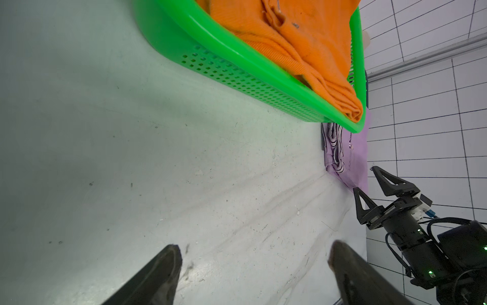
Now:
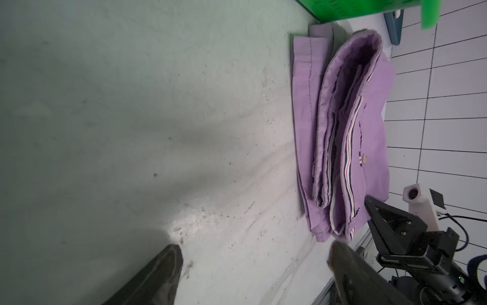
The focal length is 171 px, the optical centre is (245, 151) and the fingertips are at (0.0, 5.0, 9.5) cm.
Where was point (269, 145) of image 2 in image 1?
[276, 191]
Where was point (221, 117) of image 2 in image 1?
[244, 178]
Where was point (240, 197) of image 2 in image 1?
[260, 219]
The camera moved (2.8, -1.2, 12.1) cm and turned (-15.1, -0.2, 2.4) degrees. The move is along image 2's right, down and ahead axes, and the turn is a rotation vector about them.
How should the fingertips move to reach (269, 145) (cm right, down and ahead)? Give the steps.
Match in image 1: (276, 191)
Lens distortion: small
Corrected for the turn = (276, 191) rotated by (15.1, 0.2, -2.4) degrees = (277, 144)
Shift in x = 277 - 269 = 8 px, too small to triangulate
Estimated depth ≈ 15.4 cm
Right of the camera = (x - centre x) · depth / focal length = (269 - 245) · 15.4 / 171 = 2.2 cm
Down from the camera = (y - centre y) · depth / focal length = (145 - 151) · 15.4 / 171 = -0.5 cm
From the fingertips = (right, down, depth) - fingertips = (2.2, -0.5, 15.4) - (0.0, 5.0, 9.5) = (2.2, -5.5, 5.9) cm
Would the fingertips close on that exact spot? no
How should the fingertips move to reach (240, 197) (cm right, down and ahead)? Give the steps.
Match in image 1: (260, 219)
Lens distortion: small, but non-square pixels can throw off triangulation
Estimated depth ≈ 13.6 cm
Right of the camera ≈ -0.4 cm
Down from the camera ≈ 3.4 cm
From the fingertips = (right, down, depth) - fingertips = (-0.4, 3.4, 13.6) - (0.0, 5.0, 9.5) = (-0.4, -1.6, 4.1) cm
Would the fingertips close on that exact spot? no
